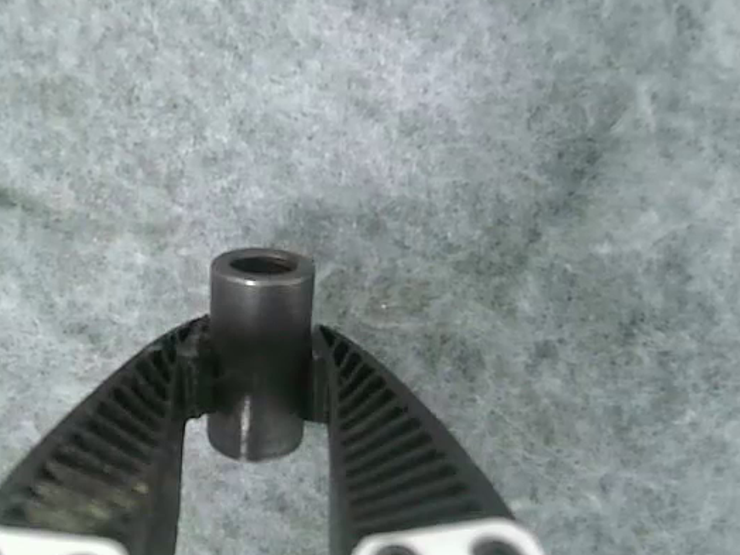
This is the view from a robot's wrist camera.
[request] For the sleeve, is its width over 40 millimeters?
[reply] Nope.
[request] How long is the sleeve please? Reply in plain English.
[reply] Measured along its longest side, the sleeve is about 40 millimeters.
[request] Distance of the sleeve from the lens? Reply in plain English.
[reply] Relative to the camera, the sleeve sits at a depth of 116 millimeters.
